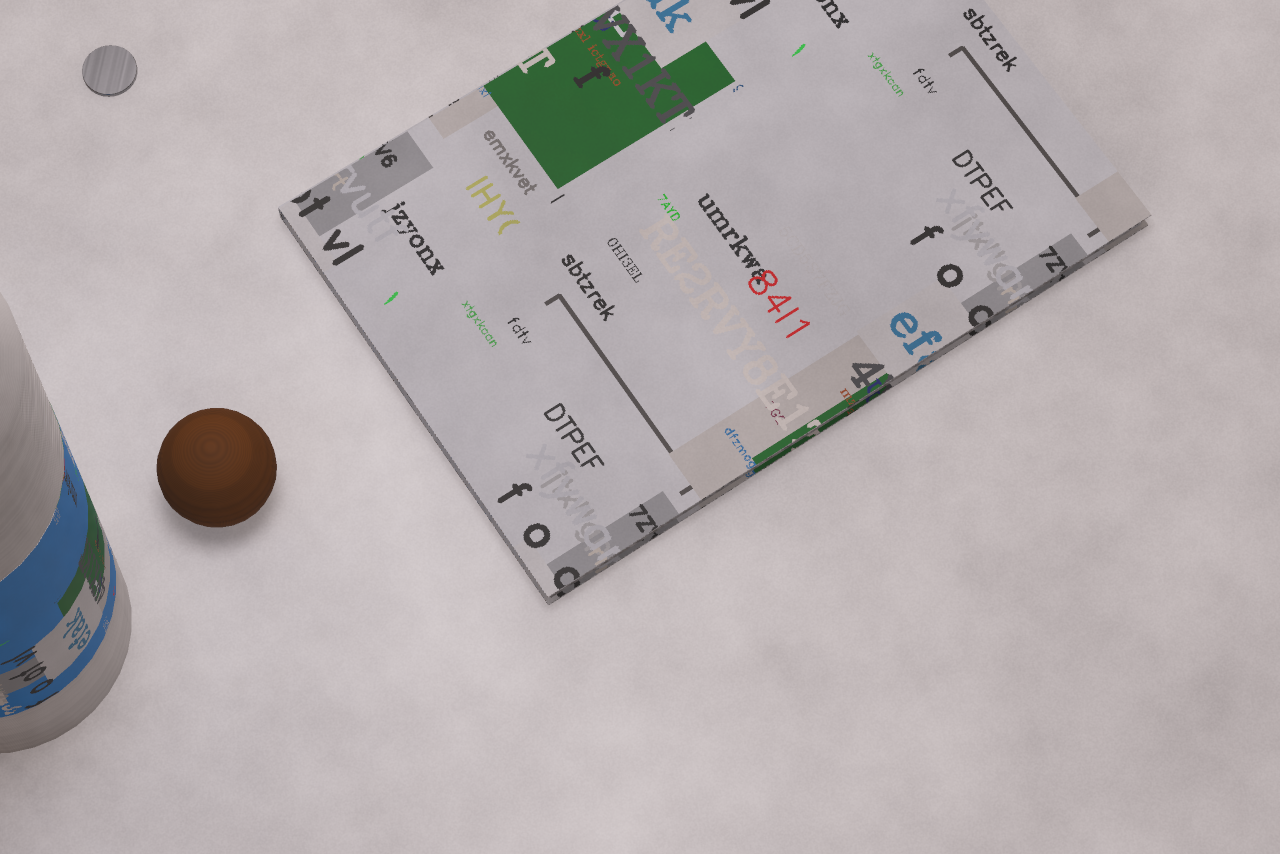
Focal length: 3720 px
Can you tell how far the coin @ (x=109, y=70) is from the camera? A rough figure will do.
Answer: around 4 ft
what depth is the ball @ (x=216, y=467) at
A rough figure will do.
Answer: around 4 ft
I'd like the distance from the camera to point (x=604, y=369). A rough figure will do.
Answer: around 4 ft
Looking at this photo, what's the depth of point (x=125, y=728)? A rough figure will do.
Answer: around 4 ft
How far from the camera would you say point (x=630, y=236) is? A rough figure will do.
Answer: around 4 ft
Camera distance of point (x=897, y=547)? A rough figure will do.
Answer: around 4 ft
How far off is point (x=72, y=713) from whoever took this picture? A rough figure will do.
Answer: around 4 ft
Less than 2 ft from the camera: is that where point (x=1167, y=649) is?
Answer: no
